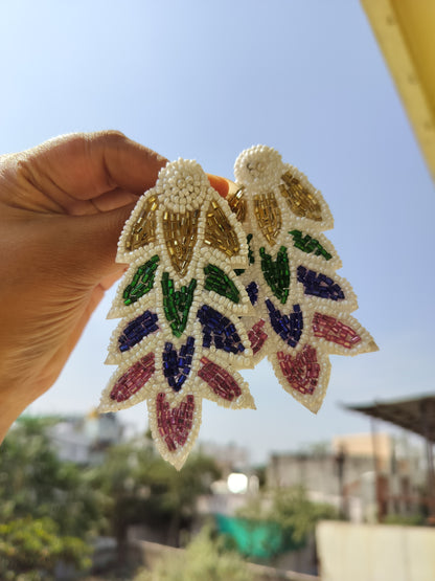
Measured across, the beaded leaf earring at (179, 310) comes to 4.0 cm.
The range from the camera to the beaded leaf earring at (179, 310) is 24.8 cm.
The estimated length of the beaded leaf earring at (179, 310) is 8.8 cm.
